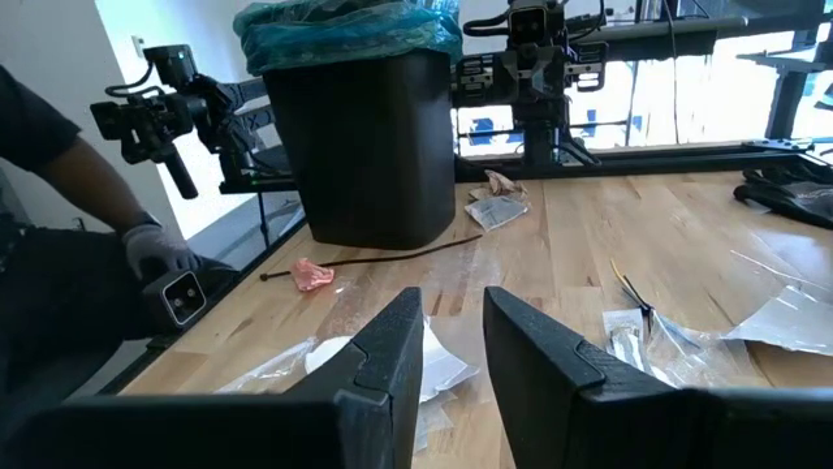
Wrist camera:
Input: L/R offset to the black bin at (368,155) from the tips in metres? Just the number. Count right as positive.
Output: -0.065
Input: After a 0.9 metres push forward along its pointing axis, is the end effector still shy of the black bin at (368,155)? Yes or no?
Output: no
